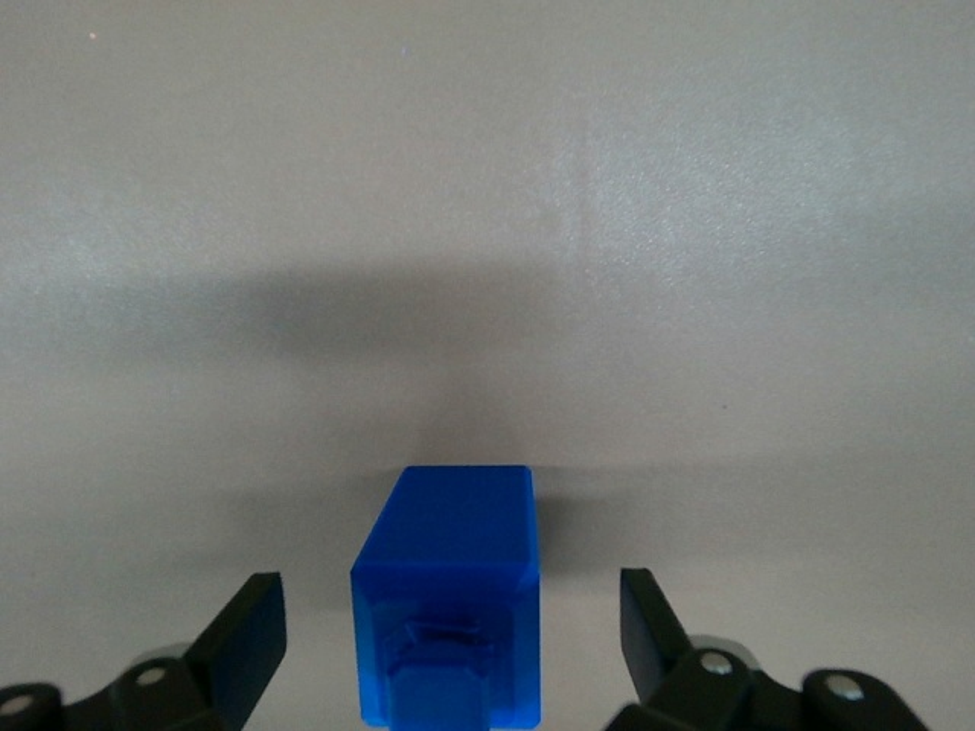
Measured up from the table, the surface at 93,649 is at 0 centimetres.
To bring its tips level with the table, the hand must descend 5 centimetres.
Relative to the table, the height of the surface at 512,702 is 7 centimetres.
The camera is 20 centimetres above the table.
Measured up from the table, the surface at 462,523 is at 4 centimetres.
